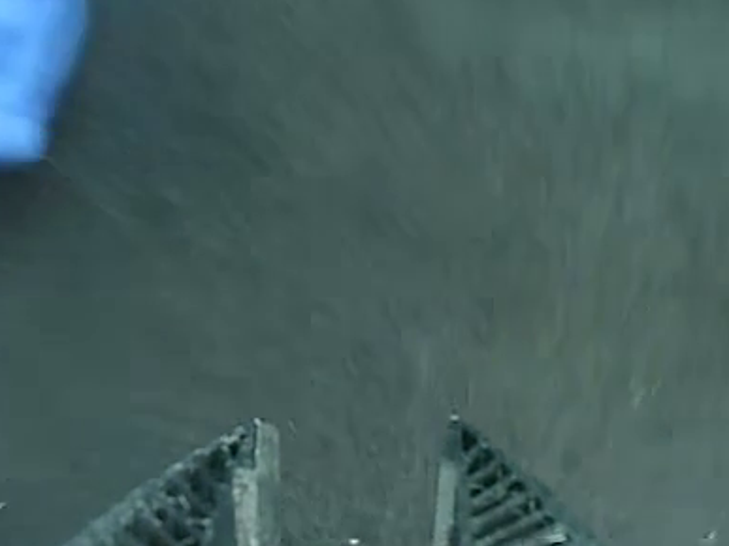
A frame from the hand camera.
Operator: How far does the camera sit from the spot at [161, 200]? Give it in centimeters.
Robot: 18.3 cm
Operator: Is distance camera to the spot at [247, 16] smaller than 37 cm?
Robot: yes
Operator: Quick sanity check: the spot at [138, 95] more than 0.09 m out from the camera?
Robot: yes
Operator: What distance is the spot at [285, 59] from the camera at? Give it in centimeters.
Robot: 18.1 cm
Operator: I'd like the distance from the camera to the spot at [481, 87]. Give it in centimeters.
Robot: 18.6 cm
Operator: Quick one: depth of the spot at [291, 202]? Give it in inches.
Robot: 7.3 in
